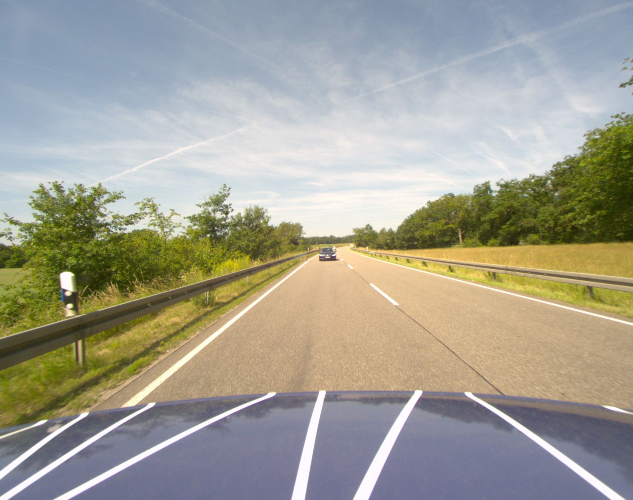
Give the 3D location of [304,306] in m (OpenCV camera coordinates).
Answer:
(-0.33, 1.60, 8.10)

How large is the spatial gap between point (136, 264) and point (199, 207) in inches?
569

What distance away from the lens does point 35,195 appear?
32.5 feet

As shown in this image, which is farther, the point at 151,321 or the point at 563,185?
the point at 563,185

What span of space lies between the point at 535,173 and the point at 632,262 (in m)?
62.8

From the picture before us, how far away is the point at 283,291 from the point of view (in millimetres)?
10953

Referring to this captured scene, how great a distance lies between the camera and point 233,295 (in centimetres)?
990

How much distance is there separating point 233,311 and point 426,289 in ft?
22.1

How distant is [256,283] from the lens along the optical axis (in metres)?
12.9

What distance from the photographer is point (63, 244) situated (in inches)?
406

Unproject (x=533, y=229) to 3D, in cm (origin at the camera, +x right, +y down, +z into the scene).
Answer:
(5910, -538, 7622)

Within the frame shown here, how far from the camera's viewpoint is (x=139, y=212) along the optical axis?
13.5m

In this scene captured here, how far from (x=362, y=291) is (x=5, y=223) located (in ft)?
37.6

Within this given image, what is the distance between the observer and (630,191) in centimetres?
831

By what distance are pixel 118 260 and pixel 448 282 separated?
12.9 meters

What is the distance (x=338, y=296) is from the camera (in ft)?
30.7

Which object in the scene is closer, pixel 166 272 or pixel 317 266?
pixel 166 272

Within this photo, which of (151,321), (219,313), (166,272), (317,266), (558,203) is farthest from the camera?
(558,203)

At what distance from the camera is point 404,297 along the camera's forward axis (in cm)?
887

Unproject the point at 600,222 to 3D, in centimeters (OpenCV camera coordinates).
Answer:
(937, -91, 916)

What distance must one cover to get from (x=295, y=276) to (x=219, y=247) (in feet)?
36.7

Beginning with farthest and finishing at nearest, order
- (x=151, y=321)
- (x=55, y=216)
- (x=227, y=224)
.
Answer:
(x=227, y=224)
(x=55, y=216)
(x=151, y=321)
